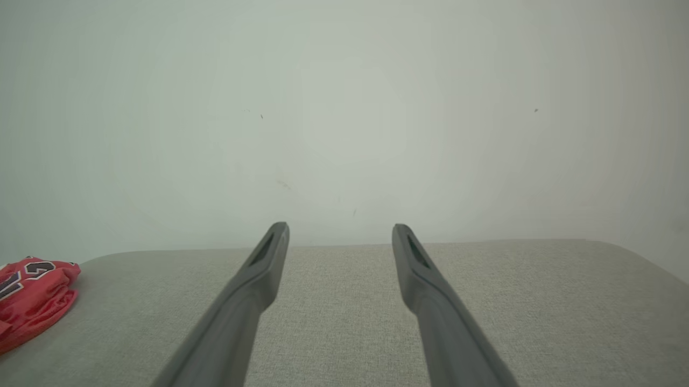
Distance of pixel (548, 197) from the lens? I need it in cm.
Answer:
54.0 centimetres.
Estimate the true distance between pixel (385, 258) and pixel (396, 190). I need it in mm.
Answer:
214 millimetres.
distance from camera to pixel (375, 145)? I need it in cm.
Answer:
56.0 centimetres.
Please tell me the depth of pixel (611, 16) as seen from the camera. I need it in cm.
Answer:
42.3 centimetres.
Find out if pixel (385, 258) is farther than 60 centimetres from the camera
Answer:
No.
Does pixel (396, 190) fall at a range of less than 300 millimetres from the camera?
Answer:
No.
